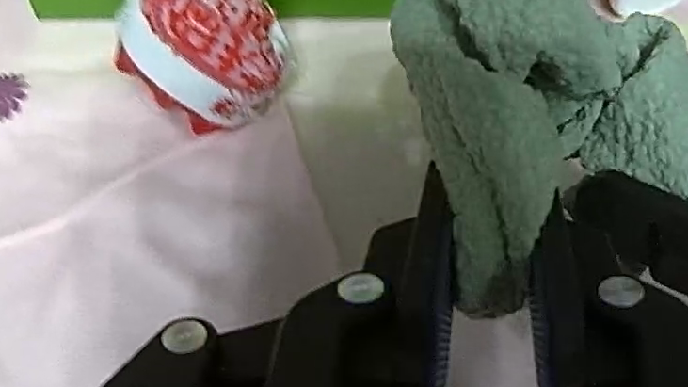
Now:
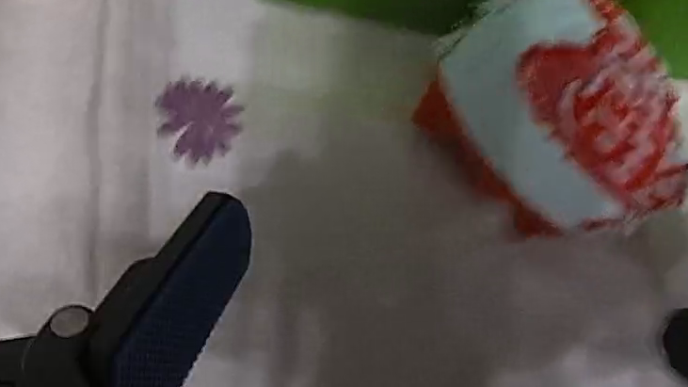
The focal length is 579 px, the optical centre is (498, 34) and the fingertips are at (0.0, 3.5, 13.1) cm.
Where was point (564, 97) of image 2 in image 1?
[164, 15]
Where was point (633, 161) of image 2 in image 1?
[219, 50]
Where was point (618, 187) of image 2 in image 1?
[216, 71]
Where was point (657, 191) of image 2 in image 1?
[246, 71]
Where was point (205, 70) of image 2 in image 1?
[7, 66]
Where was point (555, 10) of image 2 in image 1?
out of view
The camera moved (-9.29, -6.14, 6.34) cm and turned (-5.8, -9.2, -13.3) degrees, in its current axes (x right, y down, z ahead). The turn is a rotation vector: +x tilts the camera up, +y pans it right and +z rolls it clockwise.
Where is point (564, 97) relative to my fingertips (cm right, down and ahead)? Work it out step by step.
Match in image 1: (164, 15)
Lens distortion: too large to triangulate
Depth ~ 12.4 cm
Right of the camera = (x - centre x) * depth / focal length = (564 - 498) * 12.4 / 579 = 1.4 cm
Down from the camera = (y - centre y) * depth / focal length = (97 - 34) * 12.4 / 579 = 1.3 cm
Offset = (right, down, depth) - fingertips = (1.4, 1.3, 12.4) - (0.0, 3.5, 13.1) = (1.4, -2.2, -0.7) cm
Would the fingertips close on that exact spot? no
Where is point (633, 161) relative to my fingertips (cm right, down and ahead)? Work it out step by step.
Match in image 1: (219, 50)
Lens distortion: too large to triangulate
Depth ~ 12.9 cm
Right of the camera = (x - centre x) * depth / focal length = (633 - 498) * 12.9 / 579 = 3.0 cm
Down from the camera = (y - centre y) * depth / focal length = (161 - 34) * 12.9 / 579 = 2.8 cm
Offset = (right, down, depth) - fingertips = (3.0, 2.8, 12.9) - (0.0, 3.5, 13.1) = (3.0, -0.7, -0.2) cm
Would the fingertips close on that exact spot? maybe
